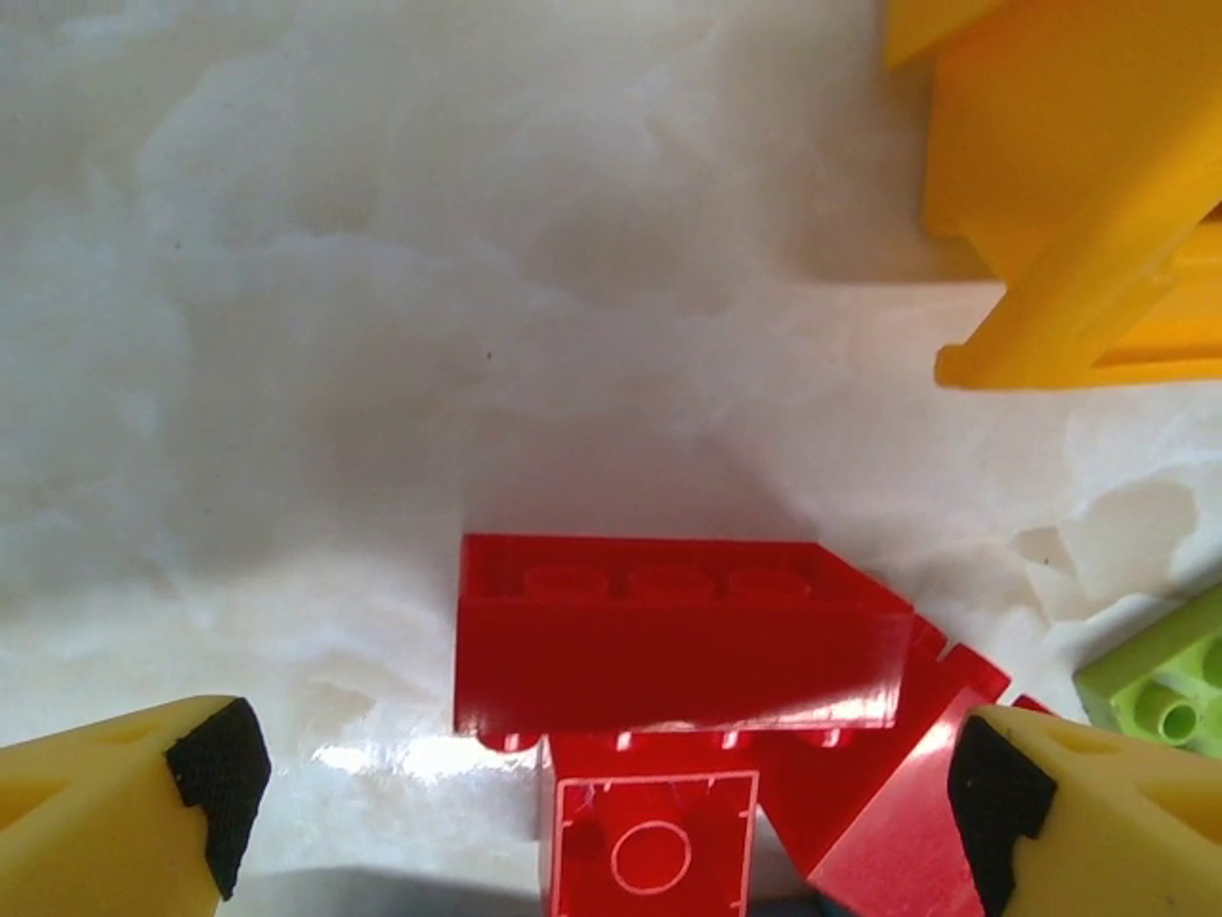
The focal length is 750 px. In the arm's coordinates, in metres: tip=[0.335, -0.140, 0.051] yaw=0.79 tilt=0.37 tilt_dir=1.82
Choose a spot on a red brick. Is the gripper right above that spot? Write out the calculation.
Red brick: at (669, 633)
Spot straight below the gripper: (595, 715)
Offset right in the picture ≈ 0.009 m
Offset up in the picture ≈ 0.011 m
Picture right, in the arm's axes = (cos(yaw), sin(yaw)) = (cos(0.79), sin(0.79)) = (0.704, 0.710)
Picture up, in the arm's axes = (-sin(yaw), cos(yaw)) = (-0.710, 0.704)
Move = offset right * picture right + offset up * picture up = 0.009 * (0.704, 0.710) + 0.011 * (-0.710, 0.704) = (-0.001, 0.014) m
Goal = tip + move = (0.335, -0.140) + (-0.001, 0.014) = (0.334, -0.126) m
Distance to move = sqrt((-0.001)^2 + 0.014^2) = 0.014 m
Lined up (within 0.02 m)? 0.014 < 0.02, so yes
